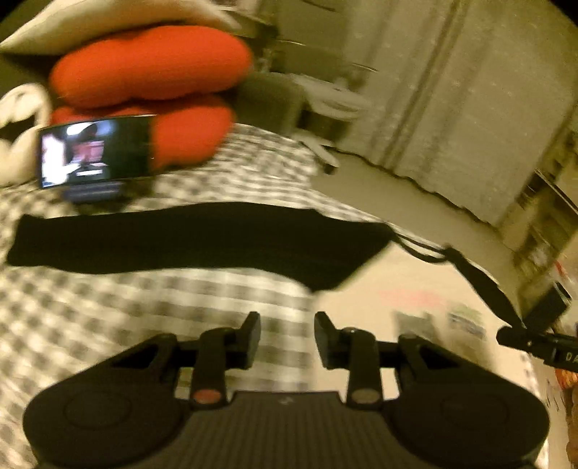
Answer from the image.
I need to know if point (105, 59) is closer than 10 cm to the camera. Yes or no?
no
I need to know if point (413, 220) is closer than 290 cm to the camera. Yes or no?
yes
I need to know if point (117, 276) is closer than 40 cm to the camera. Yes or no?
yes
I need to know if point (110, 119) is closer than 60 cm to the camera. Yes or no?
yes
